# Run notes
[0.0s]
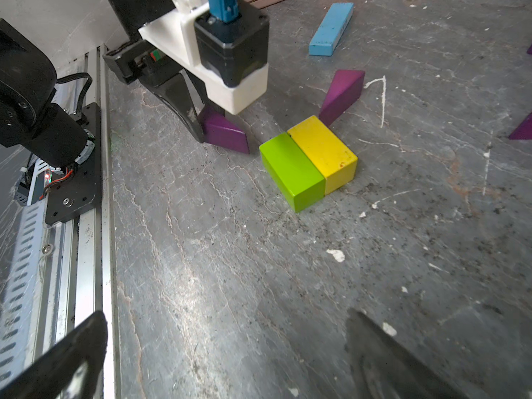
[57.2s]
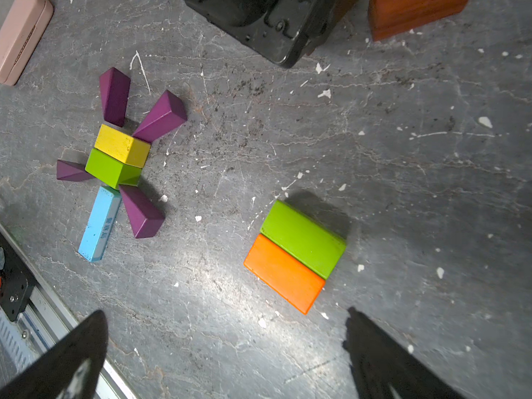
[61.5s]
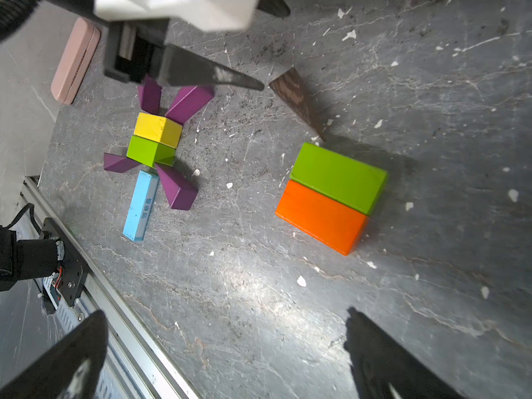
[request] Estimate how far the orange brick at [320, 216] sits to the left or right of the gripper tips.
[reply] Approximately 6.4 cm right.
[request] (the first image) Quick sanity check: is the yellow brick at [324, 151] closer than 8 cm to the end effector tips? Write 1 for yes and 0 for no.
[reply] 0
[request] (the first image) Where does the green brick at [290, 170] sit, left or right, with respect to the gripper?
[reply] Right.
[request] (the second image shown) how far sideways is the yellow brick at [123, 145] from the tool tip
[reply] 12.5 cm left, approximately.
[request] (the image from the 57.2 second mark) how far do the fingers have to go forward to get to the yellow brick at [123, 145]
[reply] That'd be 20.1 cm.
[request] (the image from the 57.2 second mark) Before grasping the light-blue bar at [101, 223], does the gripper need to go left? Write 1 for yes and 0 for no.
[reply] 1
